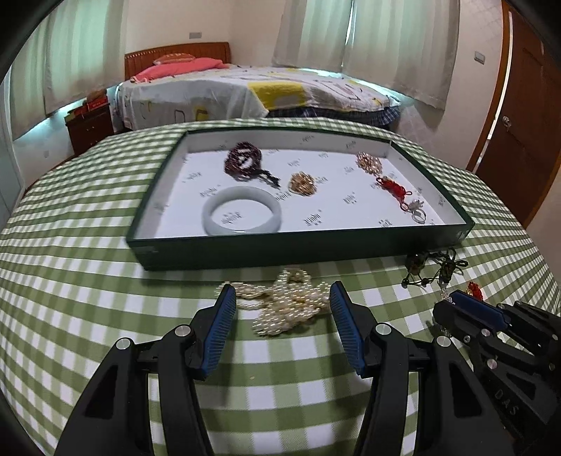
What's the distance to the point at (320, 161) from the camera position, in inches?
11.2 inches
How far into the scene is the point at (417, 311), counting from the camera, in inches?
5.5 inches
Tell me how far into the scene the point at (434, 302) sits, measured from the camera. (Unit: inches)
5.7 inches
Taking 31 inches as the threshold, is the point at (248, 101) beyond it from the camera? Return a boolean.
False
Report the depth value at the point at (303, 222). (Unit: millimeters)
194 millimeters
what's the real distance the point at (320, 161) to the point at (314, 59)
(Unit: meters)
1.876 meters
